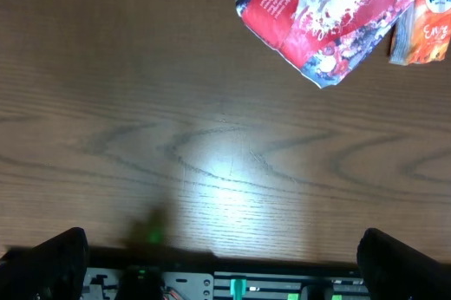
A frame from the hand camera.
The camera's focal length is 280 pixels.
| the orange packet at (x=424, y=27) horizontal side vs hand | right |
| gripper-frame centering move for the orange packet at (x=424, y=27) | right 7.7 in; up 2.2 in |
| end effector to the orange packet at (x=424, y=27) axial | 8.6 in |
